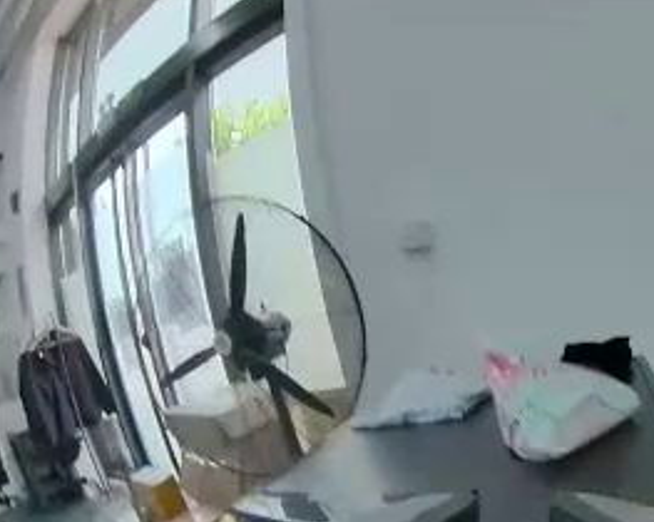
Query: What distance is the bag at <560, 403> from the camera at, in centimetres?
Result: 37.5
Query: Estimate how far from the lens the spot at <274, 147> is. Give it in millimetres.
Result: 2291
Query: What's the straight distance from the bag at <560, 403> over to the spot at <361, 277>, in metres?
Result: 1.118
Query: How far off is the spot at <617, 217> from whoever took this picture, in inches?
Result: 36.0
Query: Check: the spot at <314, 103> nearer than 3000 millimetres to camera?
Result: yep
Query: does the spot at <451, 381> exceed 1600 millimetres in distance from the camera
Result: nope
